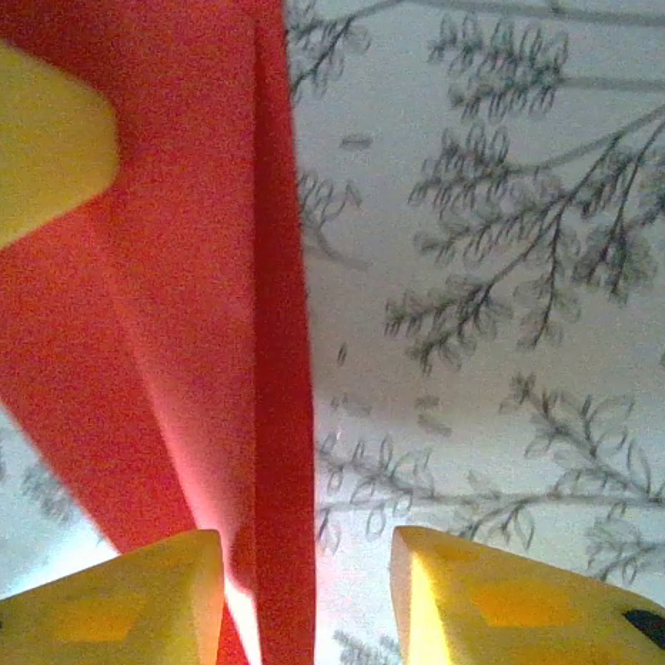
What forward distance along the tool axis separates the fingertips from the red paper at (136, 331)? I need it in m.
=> Along the tool axis, the red paper sits beyond the tool tip by 0.034 metres.
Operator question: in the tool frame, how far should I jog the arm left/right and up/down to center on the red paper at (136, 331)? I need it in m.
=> Aligning the claw with the red paper at (136, 331) in the end effector's frame takes 0.034 metres to the left and 0.026 metres up.
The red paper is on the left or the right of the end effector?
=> In this image, the red paper sits on the gripper's left.
